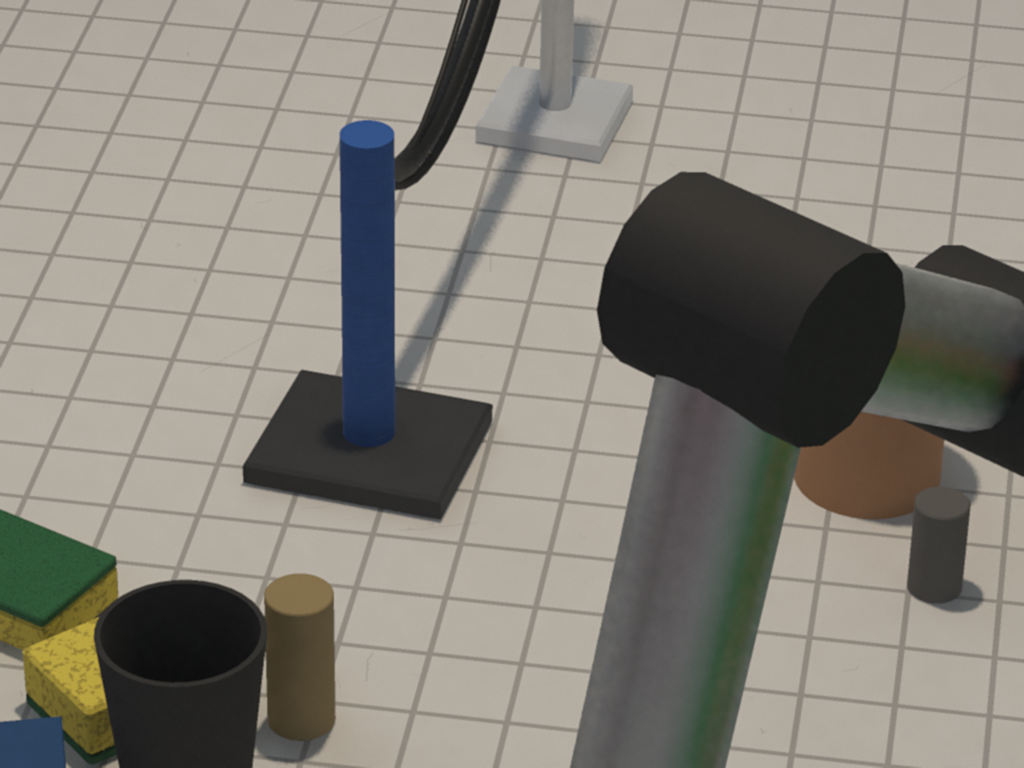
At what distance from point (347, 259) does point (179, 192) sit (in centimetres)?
33.2

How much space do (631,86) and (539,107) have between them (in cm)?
6.6

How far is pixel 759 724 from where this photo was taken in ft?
6.292

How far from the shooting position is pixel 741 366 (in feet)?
4.795

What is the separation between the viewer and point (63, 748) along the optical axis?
5.995ft

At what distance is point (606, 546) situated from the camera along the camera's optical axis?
2.039 m

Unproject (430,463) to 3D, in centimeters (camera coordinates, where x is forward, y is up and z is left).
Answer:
(207.3, -4.3, 4.4)

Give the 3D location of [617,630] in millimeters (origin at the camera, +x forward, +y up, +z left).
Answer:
(1539, -99, -43)

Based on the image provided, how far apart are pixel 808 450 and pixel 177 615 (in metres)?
0.403

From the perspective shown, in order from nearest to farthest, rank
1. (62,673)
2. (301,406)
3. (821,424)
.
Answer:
(821,424), (62,673), (301,406)

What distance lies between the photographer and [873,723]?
6.299ft

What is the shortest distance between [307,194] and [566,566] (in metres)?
0.402

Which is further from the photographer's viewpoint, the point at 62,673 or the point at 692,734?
the point at 62,673

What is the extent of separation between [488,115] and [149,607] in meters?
0.643

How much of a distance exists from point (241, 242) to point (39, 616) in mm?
408

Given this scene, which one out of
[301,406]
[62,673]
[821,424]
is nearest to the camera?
[821,424]

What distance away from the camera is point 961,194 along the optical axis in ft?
7.678

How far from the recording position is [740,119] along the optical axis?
7.909 ft

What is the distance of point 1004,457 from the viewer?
5.488 feet

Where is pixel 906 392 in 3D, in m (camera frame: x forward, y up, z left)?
(1.573, -0.004, -0.162)

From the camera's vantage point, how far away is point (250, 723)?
5.906ft

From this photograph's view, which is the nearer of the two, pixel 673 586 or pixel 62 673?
pixel 673 586

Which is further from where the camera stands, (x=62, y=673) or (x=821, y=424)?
(x=62, y=673)
